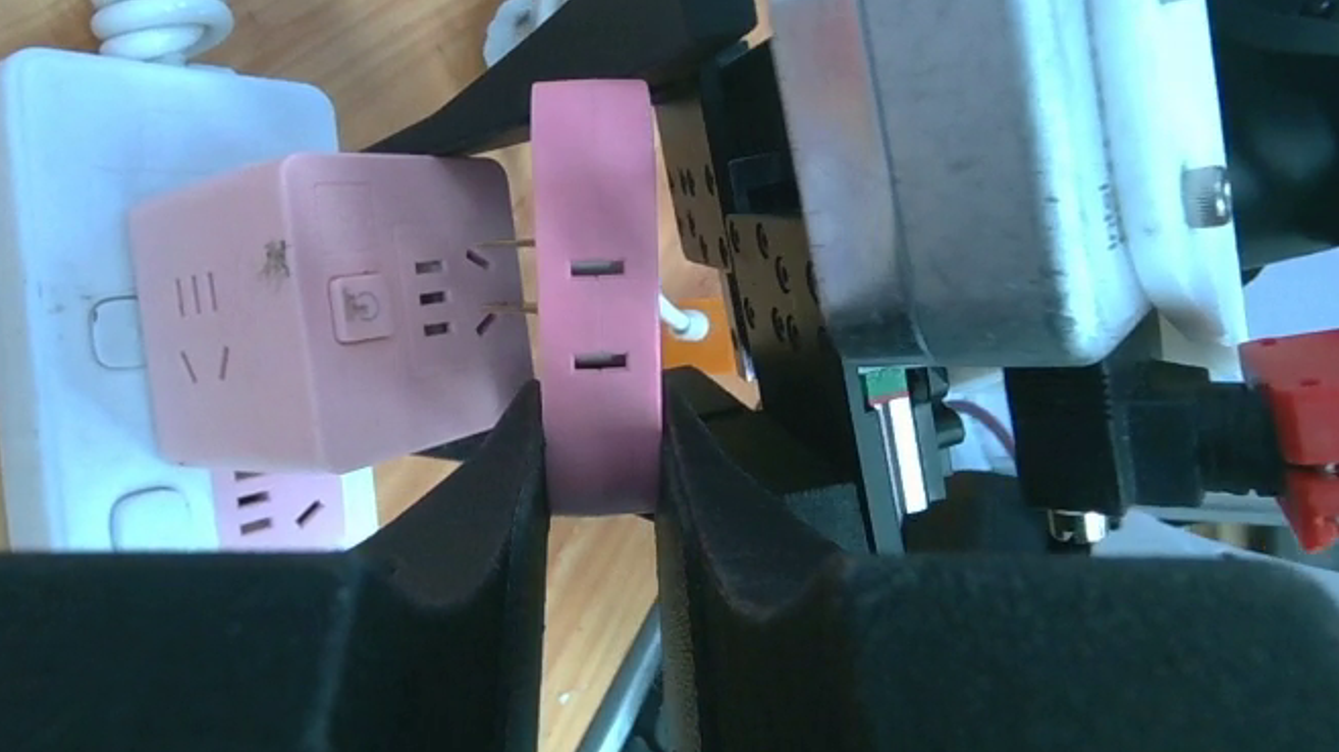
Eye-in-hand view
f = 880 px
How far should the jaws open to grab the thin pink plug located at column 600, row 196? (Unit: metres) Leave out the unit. 0.016
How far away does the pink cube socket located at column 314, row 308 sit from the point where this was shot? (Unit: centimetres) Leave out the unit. 15.7
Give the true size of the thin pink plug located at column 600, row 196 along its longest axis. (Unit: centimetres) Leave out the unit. 6.0
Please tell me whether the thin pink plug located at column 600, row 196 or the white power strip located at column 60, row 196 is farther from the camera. white power strip
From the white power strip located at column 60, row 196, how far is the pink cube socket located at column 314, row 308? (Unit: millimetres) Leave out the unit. 69
